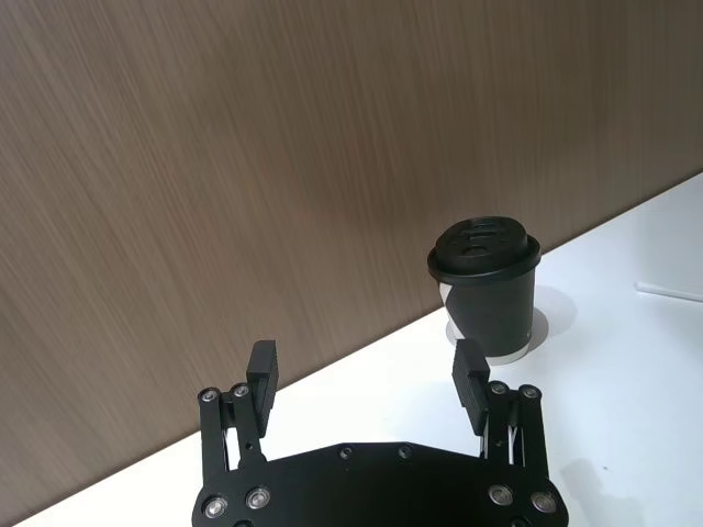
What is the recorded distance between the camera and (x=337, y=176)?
1.257 ft

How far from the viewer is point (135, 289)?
0.340 metres

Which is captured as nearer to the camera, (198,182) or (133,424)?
(198,182)

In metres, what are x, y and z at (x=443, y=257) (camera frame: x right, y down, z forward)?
(0.074, -0.007, 0.344)

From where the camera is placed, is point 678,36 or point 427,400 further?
point 678,36

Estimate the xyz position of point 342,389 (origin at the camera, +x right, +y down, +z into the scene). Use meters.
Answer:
(-0.008, 0.114, 0.397)

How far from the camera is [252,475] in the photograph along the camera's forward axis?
0.116 metres

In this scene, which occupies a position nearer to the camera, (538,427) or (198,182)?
(538,427)

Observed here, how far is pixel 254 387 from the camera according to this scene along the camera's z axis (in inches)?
6.27

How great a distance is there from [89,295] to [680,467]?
0.413 metres

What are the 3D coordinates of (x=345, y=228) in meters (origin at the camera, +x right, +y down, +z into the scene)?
(-0.005, -0.034, 0.402)

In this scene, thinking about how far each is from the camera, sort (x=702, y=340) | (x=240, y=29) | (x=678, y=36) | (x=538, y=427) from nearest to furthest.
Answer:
(x=538, y=427), (x=240, y=29), (x=702, y=340), (x=678, y=36)

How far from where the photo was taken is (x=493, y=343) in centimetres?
35.8

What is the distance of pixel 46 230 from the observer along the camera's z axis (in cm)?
30.2

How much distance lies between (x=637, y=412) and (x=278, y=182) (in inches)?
12.47

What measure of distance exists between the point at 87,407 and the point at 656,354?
45.8 centimetres

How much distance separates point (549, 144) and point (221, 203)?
0.360 meters

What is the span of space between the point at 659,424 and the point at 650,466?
0.036 metres

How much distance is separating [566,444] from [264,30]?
36.5 cm

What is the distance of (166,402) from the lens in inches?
14.88

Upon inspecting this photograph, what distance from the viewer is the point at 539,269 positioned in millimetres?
490

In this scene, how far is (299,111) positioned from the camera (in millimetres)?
353

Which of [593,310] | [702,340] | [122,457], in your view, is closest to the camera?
[702,340]
